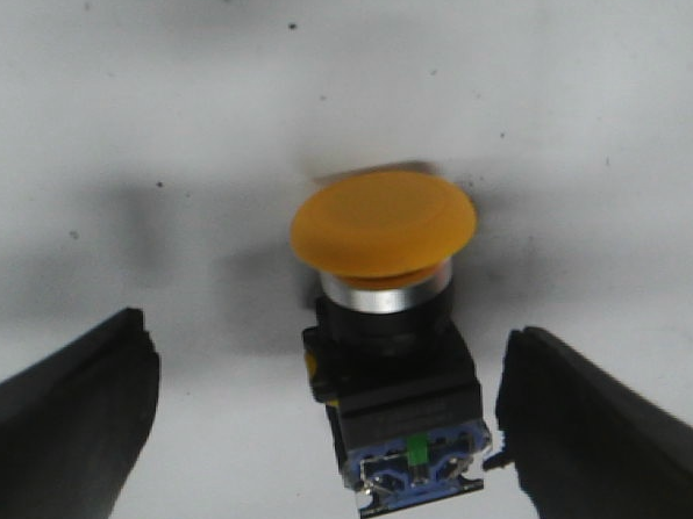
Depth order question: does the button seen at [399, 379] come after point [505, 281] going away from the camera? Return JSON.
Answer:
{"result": false}
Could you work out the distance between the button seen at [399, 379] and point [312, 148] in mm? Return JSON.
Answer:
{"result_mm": 53}
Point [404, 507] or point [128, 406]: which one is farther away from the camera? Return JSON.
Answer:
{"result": "point [404, 507]"}
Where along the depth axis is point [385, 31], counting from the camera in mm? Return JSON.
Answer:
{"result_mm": 116}
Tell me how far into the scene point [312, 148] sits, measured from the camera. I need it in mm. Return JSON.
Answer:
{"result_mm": 124}
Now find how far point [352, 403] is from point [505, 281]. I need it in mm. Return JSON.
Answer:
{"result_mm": 53}
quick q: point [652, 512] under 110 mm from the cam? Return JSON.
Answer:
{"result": true}
